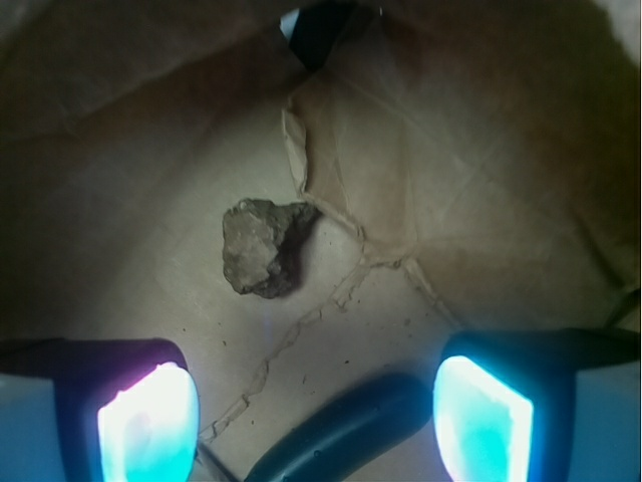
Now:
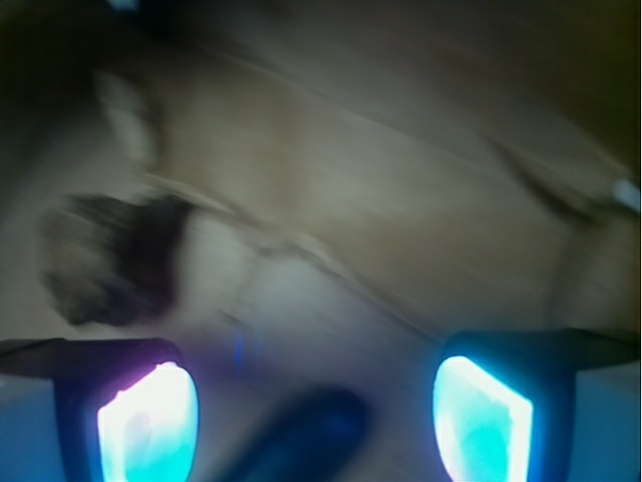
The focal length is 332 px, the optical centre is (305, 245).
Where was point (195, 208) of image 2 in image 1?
[326, 217]
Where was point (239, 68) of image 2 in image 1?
[378, 106]
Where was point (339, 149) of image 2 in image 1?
[448, 189]
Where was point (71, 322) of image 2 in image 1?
[238, 292]
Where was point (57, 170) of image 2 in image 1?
[220, 166]
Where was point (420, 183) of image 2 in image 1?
[510, 230]
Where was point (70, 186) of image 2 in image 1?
[230, 181]
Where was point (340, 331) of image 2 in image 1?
[420, 334]
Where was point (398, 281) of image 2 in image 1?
[475, 307]
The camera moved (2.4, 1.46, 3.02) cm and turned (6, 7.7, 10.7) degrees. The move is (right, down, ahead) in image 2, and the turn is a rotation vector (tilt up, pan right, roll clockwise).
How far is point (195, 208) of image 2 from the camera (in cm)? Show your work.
Same point in image 1: (326, 217)
Lens distortion: small
With the camera's turn undone = (326, 217) rotated by (-6, -7.7, -10.7) degrees = (279, 252)
Shift in x = 279 - 195 = 84 px
Pixels from centre = 279 - 305 = -26 px
Depth = (focal length * move right - pixels from centre * move ahead) / shift = (332 * 2.4 - (-26) * 3.02) / 84 = (796.8 - (-78.52)) / 84 = 875.32 / 84 = 10.4 cm
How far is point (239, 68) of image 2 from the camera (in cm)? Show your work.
Same point in image 1: (378, 106)
Lens distortion: small
With the camera's turn undone = (378, 106) rotated by (-6, -7.7, -10.7) degrees = (308, 140)
Shift in y = 140 - 68 = 72 px
Pixels from centre = 140 - 245 = -105 px
Depth = (focal length * move down - pixels from centre * move ahead) / shift = (332 * 1.46 - (-105) * 3.02) / 72 = (484.72 - (-317.1)) / 72 = 801.82 / 72 = 11.1 cm
